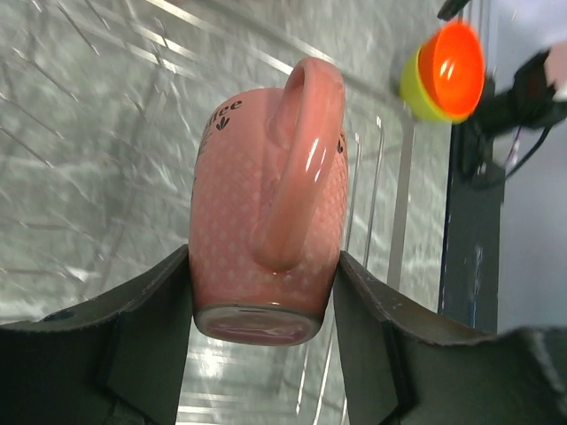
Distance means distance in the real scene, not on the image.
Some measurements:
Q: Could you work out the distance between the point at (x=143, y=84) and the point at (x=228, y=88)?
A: A string stretched from the point at (x=143, y=84) to the point at (x=228, y=88) would measure 8.5 centimeters.
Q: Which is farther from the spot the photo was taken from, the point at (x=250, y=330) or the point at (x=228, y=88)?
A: In this photo, of the point at (x=250, y=330) and the point at (x=228, y=88), the more distant one is the point at (x=228, y=88).
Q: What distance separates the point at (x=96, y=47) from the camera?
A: From the lens, the point at (x=96, y=47) is about 30.8 centimeters away.
